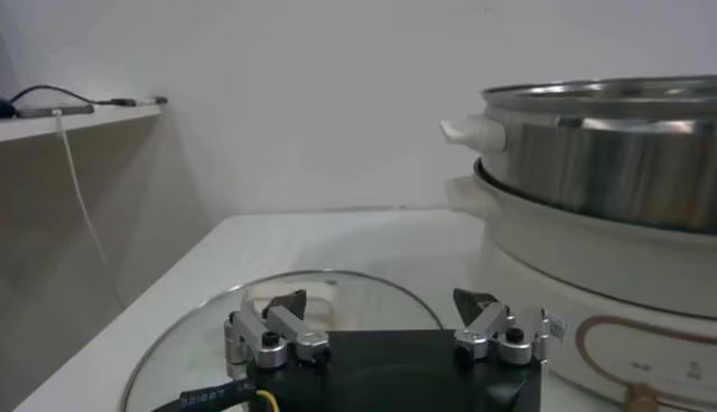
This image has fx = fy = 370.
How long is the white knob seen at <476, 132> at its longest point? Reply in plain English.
Maybe 4.7 cm.
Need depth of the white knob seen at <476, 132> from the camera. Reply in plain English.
Roughly 29.8 cm.
